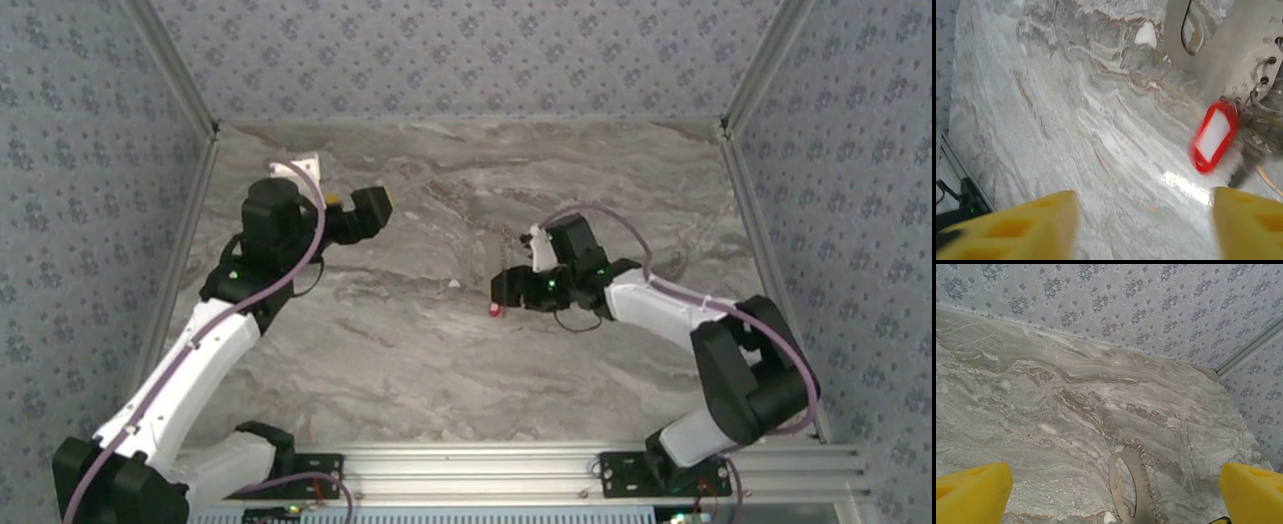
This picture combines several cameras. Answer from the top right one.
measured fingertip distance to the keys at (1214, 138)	6.0 centimeters
